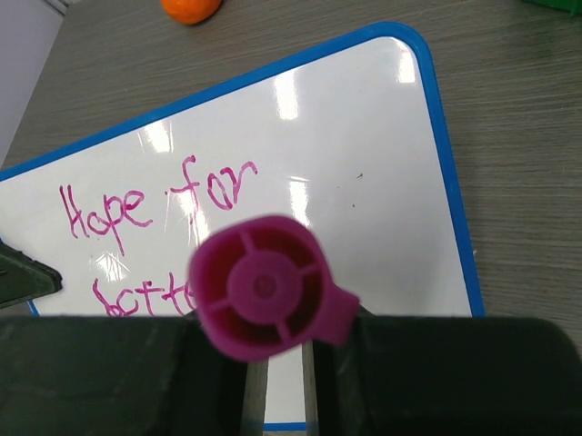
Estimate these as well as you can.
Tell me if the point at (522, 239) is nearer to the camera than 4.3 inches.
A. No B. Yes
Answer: A
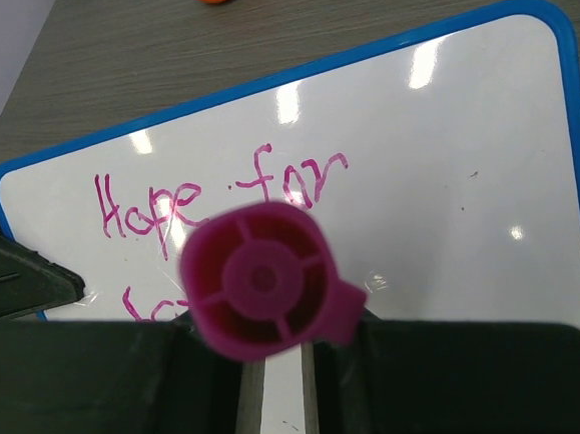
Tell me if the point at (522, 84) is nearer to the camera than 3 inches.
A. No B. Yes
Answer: A
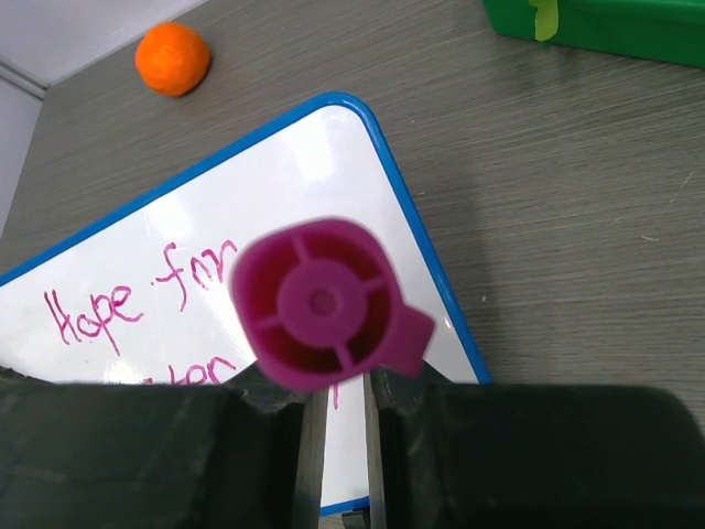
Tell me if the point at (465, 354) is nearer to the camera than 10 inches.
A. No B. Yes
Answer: B
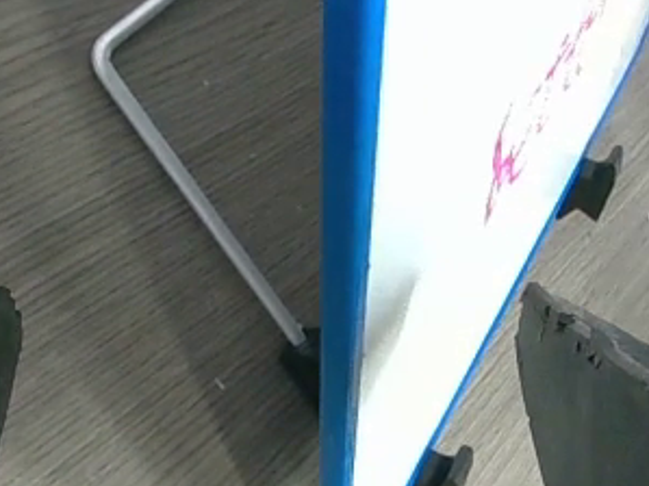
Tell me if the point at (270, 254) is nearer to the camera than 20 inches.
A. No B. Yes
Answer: B
